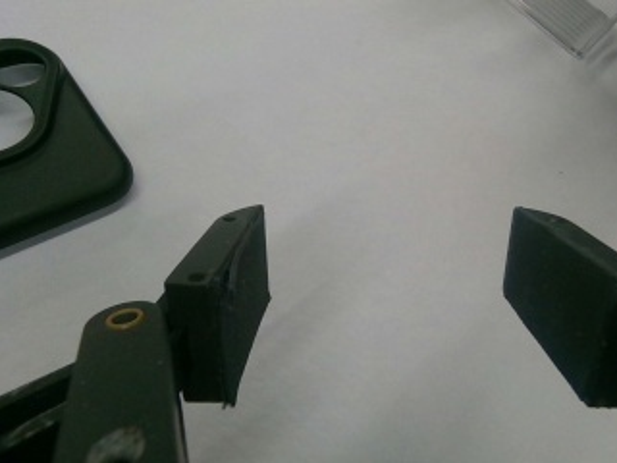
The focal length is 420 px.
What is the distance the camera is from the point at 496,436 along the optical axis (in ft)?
0.507

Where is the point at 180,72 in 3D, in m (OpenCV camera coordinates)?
(-0.058, -0.073, 0.198)

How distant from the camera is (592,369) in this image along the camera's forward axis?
0.072 metres

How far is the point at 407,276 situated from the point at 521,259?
8.2 cm

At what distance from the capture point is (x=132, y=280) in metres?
0.150

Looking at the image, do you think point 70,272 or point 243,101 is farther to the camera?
point 243,101

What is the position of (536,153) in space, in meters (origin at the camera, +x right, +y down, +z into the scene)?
(0.136, -0.047, 0.238)

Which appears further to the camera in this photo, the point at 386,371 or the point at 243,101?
the point at 243,101

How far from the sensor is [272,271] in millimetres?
164

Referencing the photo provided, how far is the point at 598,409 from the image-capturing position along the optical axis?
171 millimetres

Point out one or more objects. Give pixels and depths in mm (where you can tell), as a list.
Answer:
- black phone case (2, 164): 146 mm
- clear plastic holder (573, 20)

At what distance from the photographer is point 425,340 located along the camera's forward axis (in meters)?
0.166

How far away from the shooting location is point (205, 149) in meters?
0.182

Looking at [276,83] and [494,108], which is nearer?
[276,83]

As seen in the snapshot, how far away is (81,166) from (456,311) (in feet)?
0.509

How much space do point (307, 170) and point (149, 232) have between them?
71 mm

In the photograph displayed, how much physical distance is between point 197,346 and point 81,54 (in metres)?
0.168

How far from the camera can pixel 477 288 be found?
0.183 meters
